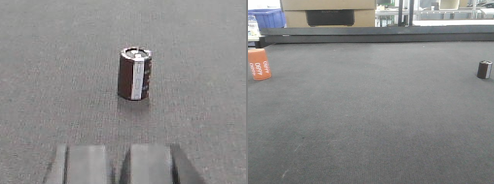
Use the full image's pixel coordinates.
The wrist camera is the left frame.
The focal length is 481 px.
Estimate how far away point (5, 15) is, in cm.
61.6
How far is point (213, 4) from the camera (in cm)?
71.1
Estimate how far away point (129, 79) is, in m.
0.439
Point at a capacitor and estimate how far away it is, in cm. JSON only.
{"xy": [134, 75], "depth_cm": 43.6}
